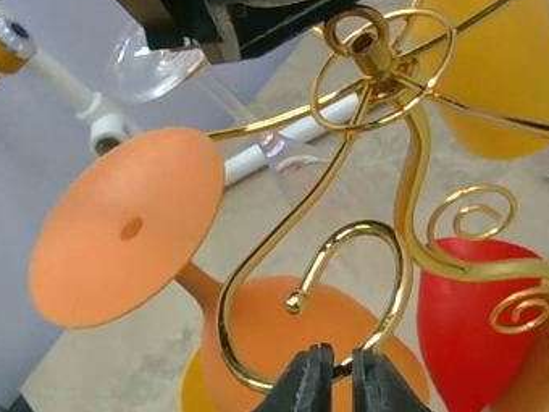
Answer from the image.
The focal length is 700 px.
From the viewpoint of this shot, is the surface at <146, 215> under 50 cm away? yes
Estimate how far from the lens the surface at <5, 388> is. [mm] 848
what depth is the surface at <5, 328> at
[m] 0.829
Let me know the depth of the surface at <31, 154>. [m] 0.792
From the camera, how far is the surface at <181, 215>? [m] 0.217
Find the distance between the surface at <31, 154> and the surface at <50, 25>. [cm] 13.9
